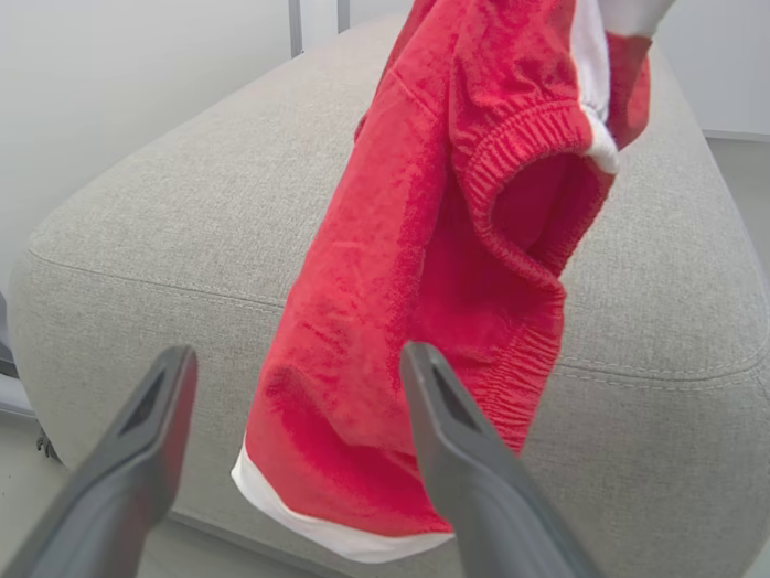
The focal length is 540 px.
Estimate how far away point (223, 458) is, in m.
0.385
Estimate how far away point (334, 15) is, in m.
1.423
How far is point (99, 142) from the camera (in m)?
0.854
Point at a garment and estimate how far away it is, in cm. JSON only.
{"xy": [508, 109], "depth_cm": 15.6}
